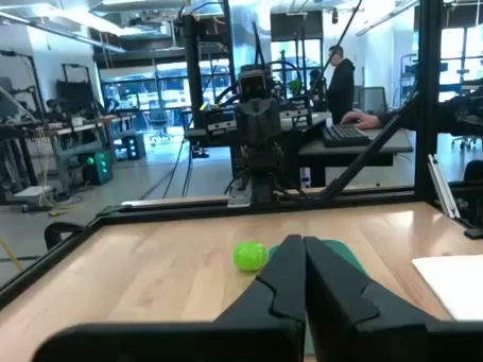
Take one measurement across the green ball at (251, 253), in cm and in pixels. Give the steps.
Actual span ≈ 4.1 cm
Edges: (251, 242), (251, 271)
Apparent span = 271 − 242 = 29 px
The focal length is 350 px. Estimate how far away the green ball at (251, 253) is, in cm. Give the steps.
Distance = focal length × actual span ÷ apparent span = 350 × 4.1 ÷ 29 = 49.5 cm
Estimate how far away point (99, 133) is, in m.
4.59
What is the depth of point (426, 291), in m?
0.43
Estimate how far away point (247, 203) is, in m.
0.76
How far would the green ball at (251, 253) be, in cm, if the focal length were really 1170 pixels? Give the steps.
Distance = focal length × actual span ÷ apparent span = 1170 × 4.1 ÷ 29 = 165.4 cm
